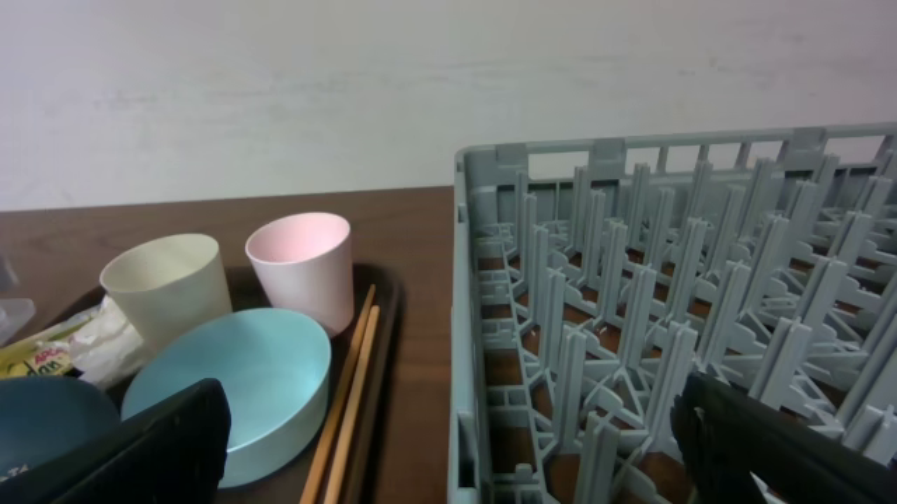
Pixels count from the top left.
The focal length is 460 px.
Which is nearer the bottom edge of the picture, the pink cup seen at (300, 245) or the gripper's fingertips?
the gripper's fingertips

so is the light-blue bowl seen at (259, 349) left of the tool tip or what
yes

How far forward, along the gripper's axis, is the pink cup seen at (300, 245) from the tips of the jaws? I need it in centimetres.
27.1

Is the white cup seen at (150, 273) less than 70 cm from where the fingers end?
yes

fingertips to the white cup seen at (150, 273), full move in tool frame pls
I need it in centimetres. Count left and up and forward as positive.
[+22.5, -8.8, +23.2]

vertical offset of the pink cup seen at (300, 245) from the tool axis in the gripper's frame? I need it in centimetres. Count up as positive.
-8.2

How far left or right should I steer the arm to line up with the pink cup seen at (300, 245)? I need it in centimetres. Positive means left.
+12.1

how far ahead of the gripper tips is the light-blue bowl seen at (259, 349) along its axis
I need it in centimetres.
20.1

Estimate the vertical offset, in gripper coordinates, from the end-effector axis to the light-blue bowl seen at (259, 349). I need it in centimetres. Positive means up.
-13.4

